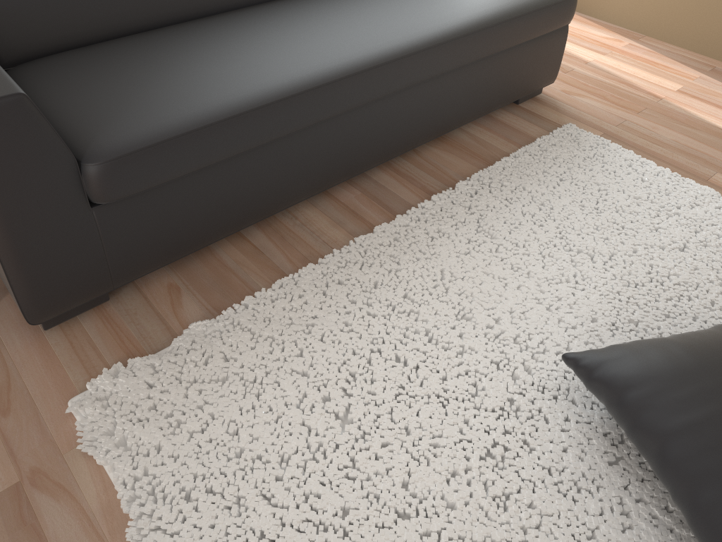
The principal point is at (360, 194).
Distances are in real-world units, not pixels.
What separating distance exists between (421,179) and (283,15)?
0.73m

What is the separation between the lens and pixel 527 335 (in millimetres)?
1582

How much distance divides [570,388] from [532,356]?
118mm

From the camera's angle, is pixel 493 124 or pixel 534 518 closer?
pixel 534 518

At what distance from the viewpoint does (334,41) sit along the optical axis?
1915mm

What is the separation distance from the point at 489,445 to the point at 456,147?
125cm

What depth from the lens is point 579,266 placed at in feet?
5.90

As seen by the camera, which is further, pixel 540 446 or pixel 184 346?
pixel 184 346

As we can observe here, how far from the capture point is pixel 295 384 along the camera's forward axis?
143 cm

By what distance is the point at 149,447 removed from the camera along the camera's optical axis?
1.30 m

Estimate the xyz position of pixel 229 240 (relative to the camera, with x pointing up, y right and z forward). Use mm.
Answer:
(-139, -398, 1876)

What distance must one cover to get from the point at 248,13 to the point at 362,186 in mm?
693

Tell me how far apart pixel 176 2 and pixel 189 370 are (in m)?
1.14

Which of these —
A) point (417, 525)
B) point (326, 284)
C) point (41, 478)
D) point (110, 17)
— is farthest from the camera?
point (110, 17)

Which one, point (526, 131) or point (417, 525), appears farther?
point (526, 131)

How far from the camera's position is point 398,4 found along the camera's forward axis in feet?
7.20

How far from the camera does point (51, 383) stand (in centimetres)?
145

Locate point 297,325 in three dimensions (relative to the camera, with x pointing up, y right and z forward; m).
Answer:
(-0.33, -0.16, 1.57)

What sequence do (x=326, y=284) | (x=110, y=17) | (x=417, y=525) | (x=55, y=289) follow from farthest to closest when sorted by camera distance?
(x=110, y=17) > (x=326, y=284) > (x=55, y=289) > (x=417, y=525)

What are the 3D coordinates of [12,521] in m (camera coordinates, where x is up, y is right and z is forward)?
(-0.63, -0.67, 1.20)

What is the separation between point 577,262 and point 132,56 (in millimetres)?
1410

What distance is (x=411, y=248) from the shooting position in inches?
72.3

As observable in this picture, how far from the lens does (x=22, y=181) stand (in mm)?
1304
